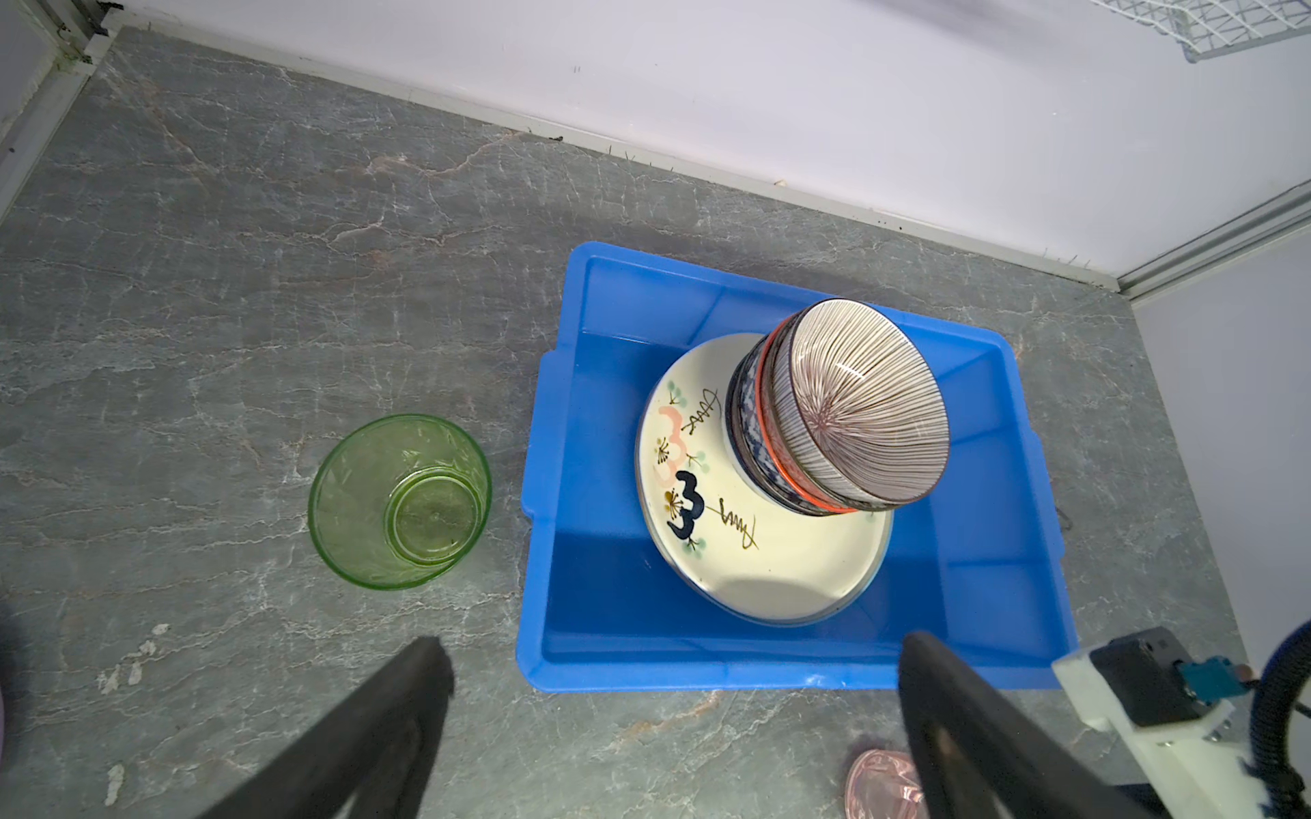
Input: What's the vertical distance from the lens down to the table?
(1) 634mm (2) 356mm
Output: (2)
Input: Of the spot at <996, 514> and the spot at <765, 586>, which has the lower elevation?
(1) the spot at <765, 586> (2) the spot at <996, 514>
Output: (1)
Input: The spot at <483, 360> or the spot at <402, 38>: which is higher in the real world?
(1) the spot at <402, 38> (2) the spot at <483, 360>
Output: (1)
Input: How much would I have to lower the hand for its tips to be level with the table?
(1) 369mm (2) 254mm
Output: (2)
